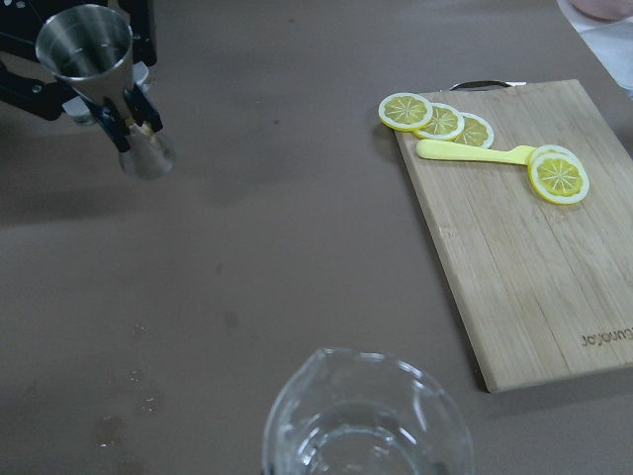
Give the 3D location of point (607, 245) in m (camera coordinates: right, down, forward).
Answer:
(0.270, 0.009, 0.425)

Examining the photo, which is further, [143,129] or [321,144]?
[321,144]

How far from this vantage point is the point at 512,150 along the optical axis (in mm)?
469

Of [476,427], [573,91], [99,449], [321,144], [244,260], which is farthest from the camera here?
[573,91]

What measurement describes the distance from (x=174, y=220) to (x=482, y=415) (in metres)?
0.32

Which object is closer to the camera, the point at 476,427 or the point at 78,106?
the point at 78,106

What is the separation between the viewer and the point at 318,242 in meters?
0.43

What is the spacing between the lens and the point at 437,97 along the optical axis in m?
0.52

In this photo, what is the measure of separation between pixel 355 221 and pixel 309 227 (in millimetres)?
46

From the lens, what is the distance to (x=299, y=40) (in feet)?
1.94

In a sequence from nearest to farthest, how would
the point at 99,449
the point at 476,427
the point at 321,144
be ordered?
1. the point at 99,449
2. the point at 476,427
3. the point at 321,144

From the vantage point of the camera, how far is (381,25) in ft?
2.02

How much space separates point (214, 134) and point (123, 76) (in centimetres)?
25.7

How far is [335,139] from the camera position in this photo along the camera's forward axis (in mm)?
502

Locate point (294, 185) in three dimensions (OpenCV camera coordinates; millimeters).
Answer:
(-24, -51, 466)

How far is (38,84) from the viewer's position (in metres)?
0.27

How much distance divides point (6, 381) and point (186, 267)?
0.524 ft

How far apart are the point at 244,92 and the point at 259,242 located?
206 millimetres

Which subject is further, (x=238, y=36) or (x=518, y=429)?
(x=238, y=36)

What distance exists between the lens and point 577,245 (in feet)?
1.39

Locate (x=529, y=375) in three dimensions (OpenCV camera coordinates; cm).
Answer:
(16.6, 10.9, 35.7)

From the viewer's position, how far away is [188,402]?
0.35 m

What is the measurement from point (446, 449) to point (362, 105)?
36.8 cm
